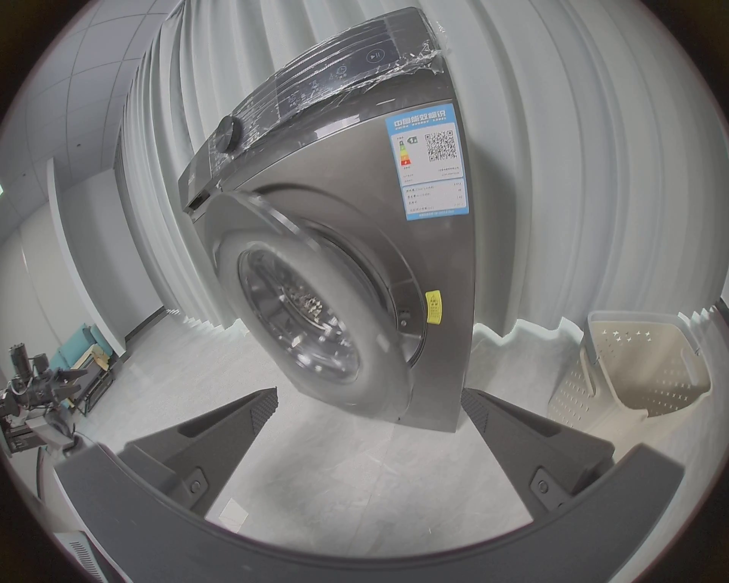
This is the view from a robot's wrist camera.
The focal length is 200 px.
<question>distance from camera to the point at (524, 276) (inches)? A rough figure will do.</question>
<answer>25 inches</answer>
<question>How much further from the lens than the point at (448, 126) is the point at (368, 282) (inches)? A rough figure will do.</question>
<answer>6 inches</answer>
<question>Estimate depth: the point at (419, 421). In inches, please. A rough figure will do.</question>
<answer>19 inches</answer>
<question>What's the distance to the point at (514, 334) from the camera position (inches)? A rough figure will do.</question>
<answer>28 inches</answer>
<question>In the actual world, the point at (221, 177) is how far from the point at (514, 334) (inches)? A rough figure will do.</question>
<answer>42 inches</answer>
<question>The point at (221, 177) and the point at (464, 261): which of them is farther from the lens?</question>
<answer>the point at (221, 177)</answer>
